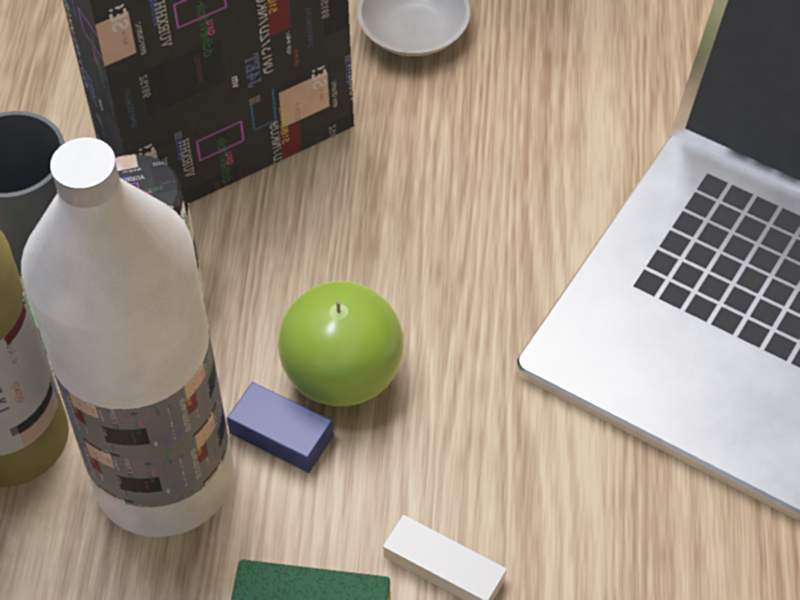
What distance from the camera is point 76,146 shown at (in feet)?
2.64

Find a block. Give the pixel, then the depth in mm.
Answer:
[443, 561], 1006 mm

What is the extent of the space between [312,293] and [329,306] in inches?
0.75

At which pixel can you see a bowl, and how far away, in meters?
(413,24), 1.262 meters

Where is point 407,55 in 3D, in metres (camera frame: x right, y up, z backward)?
(0.005, 0.178, -1.230)

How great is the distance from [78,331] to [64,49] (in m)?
0.47

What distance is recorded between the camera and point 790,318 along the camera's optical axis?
1103 millimetres

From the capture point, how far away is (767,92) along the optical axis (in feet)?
3.73

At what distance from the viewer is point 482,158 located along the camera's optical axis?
1195mm

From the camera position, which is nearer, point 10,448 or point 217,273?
point 10,448

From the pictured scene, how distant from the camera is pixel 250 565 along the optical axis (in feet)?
3.23

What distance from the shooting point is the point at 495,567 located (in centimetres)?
100.3

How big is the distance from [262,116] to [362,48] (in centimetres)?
14.1

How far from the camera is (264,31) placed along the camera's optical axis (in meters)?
1.08

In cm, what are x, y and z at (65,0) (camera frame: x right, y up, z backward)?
(-20.6, 18.5, -104.3)

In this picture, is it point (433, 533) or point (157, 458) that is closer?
point (157, 458)

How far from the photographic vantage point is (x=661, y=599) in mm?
1008

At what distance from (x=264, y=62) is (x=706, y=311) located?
33.2cm

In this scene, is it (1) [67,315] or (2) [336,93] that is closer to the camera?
(1) [67,315]
